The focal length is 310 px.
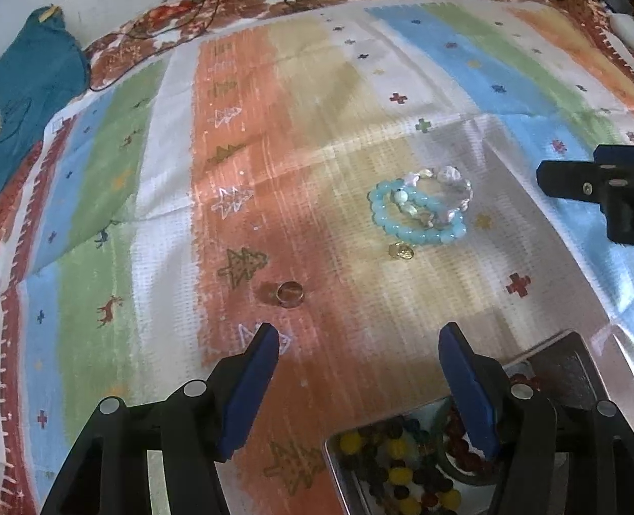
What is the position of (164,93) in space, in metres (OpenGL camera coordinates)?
(-0.235, 0.238, -0.380)

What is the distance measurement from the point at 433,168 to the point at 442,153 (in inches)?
0.82

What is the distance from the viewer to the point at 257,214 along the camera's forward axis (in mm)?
259

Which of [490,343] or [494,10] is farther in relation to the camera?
[494,10]

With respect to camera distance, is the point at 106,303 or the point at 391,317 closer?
the point at 391,317

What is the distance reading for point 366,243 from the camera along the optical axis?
233mm

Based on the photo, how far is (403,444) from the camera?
6.30 inches

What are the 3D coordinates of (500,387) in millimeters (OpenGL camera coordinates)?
(50, -37, -72)

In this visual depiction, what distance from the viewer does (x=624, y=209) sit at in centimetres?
5.7

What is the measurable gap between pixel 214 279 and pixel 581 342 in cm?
24.6

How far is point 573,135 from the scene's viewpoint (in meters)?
0.248

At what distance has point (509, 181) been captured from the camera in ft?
0.758

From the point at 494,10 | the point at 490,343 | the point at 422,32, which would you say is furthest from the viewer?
the point at 494,10

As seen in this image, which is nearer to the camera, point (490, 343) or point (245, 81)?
point (490, 343)

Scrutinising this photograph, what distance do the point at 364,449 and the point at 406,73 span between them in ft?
1.250

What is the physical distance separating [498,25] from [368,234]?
54.6cm

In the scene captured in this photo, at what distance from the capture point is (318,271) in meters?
0.228

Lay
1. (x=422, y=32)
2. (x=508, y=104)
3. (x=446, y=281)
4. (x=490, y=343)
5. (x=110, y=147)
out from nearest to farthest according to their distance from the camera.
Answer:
(x=490, y=343) < (x=446, y=281) < (x=508, y=104) < (x=110, y=147) < (x=422, y=32)

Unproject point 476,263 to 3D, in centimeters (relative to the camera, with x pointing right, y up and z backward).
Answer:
(11.7, -0.5, -20.9)

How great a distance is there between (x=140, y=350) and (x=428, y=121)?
32.9cm

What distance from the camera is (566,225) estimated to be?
0.677 ft

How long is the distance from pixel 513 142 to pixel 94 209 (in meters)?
0.461

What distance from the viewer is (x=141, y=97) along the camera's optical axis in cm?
39.4
